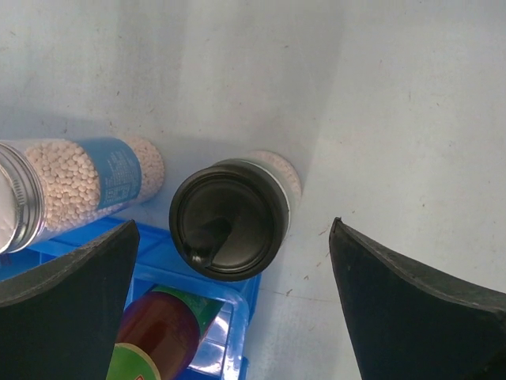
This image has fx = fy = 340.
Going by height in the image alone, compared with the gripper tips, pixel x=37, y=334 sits lower.
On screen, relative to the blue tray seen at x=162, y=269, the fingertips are higher.
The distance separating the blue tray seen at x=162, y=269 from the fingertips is 90 mm.
